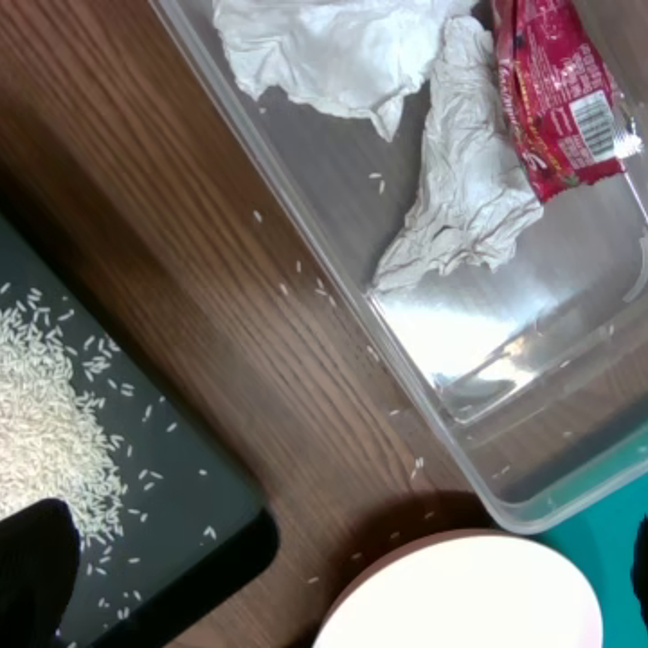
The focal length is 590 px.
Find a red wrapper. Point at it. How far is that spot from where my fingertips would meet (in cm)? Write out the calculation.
Where the fingertips would meet: pixel (352, 532), depth ≈ 9.5 cm
Red wrapper: pixel (558, 89), depth ≈ 28.3 cm
Forward = object depth − fingertip depth = 28.3 − 9.5 = 18.8 cm
Right of the fingertips ≈ 9.8 cm
Down from the fingertips ≈ -14.9 cm
Total distance = √(forward² + right² + down²) = √(18.8² + 9.8² + (-14.9)²) = 25.9 cm
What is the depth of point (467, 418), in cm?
34.8
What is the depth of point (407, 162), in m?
0.309
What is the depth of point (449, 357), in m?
0.338
